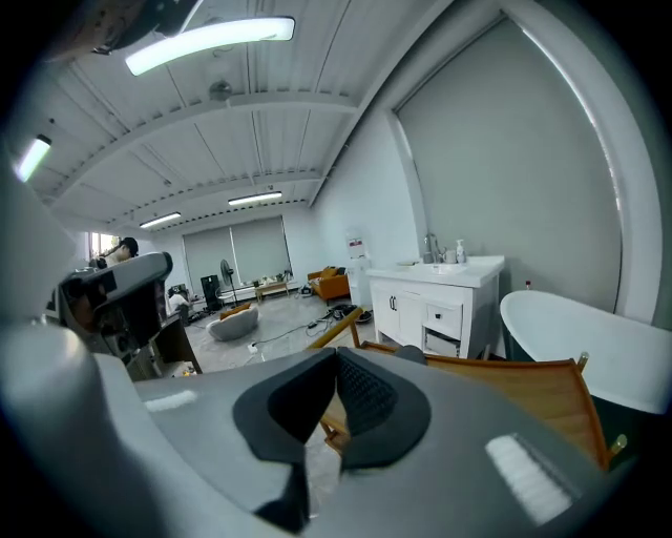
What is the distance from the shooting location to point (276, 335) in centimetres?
218.7

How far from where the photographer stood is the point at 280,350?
1765 millimetres

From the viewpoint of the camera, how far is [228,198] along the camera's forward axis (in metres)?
3.39

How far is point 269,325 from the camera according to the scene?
2.63 m

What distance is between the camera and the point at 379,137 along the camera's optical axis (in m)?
1.57

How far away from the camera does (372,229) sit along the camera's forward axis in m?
2.22

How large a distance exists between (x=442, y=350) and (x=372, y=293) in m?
0.85

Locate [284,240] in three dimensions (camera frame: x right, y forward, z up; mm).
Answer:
(-1630, 4811, 869)

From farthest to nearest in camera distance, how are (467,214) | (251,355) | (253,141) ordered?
(253,141) > (251,355) > (467,214)

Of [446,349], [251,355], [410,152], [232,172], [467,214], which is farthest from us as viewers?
[232,172]

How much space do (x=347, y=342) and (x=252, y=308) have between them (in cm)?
167.0

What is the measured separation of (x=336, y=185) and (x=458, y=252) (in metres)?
2.76

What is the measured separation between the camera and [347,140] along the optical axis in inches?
89.26

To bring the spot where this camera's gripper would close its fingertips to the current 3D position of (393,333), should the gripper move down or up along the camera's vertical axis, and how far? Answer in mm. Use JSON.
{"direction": "down", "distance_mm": 547}

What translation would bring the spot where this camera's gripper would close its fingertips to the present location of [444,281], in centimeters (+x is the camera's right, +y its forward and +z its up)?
(61.3, 67.9, -2.1)

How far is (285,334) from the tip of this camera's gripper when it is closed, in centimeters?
238.3

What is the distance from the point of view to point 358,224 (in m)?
2.58

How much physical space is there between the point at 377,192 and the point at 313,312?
2.30m

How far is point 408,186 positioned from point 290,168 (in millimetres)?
2614

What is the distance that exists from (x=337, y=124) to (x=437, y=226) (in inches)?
81.74

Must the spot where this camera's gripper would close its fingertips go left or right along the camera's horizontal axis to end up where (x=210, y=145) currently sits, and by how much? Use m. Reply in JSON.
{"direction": "left", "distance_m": 1.831}

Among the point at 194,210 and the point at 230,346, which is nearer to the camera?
the point at 230,346

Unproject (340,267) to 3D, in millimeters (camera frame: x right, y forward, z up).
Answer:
(114, 3832, 9)

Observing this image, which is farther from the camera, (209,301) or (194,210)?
(209,301)

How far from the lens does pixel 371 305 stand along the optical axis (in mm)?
2461

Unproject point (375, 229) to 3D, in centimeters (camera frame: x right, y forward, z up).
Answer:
(55.2, 216.2, 53.7)

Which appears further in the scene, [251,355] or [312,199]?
[312,199]
